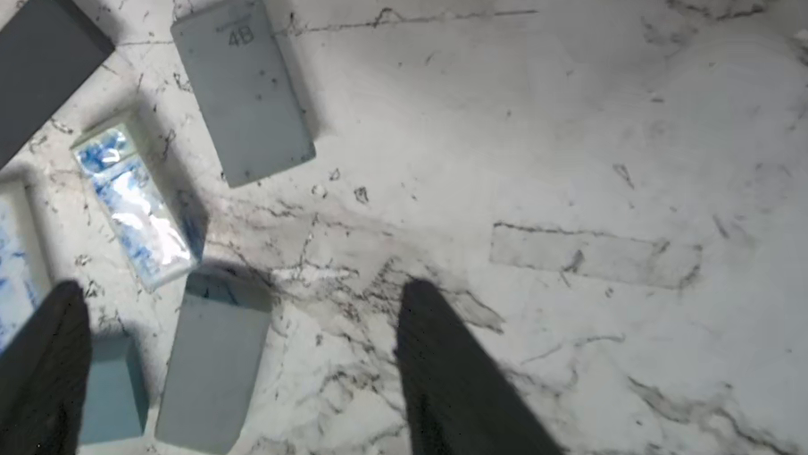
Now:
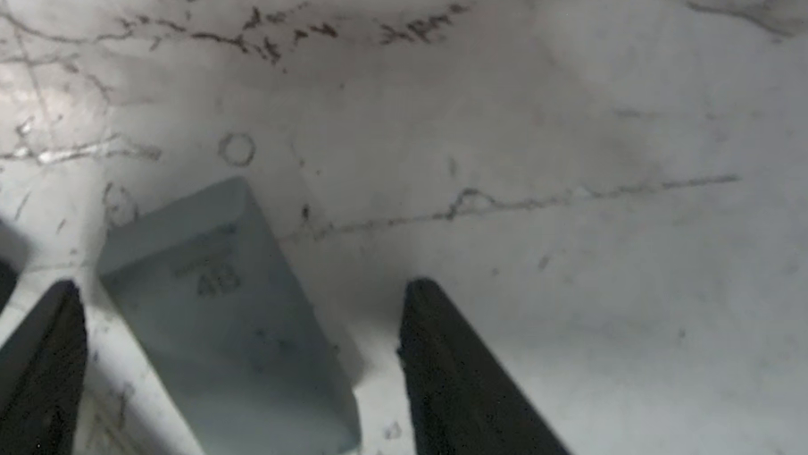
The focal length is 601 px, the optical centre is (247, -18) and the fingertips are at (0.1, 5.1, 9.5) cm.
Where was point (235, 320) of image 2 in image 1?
[248, 63]
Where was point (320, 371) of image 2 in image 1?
[294, 105]
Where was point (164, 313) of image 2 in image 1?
[208, 55]
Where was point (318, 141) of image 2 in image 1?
out of view
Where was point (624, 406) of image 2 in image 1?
[476, 164]
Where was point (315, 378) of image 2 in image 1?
[292, 103]
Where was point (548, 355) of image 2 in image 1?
[431, 124]
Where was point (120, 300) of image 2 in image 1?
[183, 48]
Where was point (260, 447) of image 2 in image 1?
[254, 152]
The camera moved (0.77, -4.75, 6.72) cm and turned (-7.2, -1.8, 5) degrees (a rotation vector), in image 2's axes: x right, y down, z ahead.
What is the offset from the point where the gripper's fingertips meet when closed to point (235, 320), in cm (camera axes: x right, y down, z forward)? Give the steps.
In image 1: (248, 63)
Lens distortion: small
Without the rotation = (248, 63) rotated by (7.2, 1.8, -5) degrees = (271, -14)
Disparity in y = -14 - 320 = -334 px
Pixels from centre = -14 - (-18) = 4 px
Depth = (focal length * move down - pixels from centre * move ahead) / disparity = (601 * (-4.75) - 4 * 6.72) / (-334) = (-2854.75 - 26.88) / (-334) = -2881.63 / (-334) = 8.6 cm
Right of the camera ~ -0.2 cm
Down from the camera ~ 4.5 cm
Offset = (right, down, depth) - fingertips = (-0.2, 4.5, 8.6) - (0.1, 5.1, 9.5) = (-0.3, -0.6, -0.9) cm
Is that point where the fingertips would close? yes
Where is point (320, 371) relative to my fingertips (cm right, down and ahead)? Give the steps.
In image 1: (294, 105)
Lens distortion: small
Without the rotation = (294, 105) rotated by (7.2, 1.8, -5) degrees = (319, 23)
Disparity in y = 23 - 371 = -348 px
Pixels from centre = 23 - (-18) = 41 px
Depth = (focal length * move down - pixels from centre * move ahead) / disparity = (601 * (-4.75) - 41 * 6.72) / (-348) = (-2854.75 - 275.52) / (-348) = -3130.27 / (-348) = 9.0 cm
Right of the camera ~ 1.1 cm
Down from the camera ~ 5.4 cm
Offset = (right, down, depth) - fingertips = (1.1, 5.4, 9.0) - (0.1, 5.1, 9.5) = (1.0, 0.3, -0.5) cm
Is that point where the fingertips would close? yes
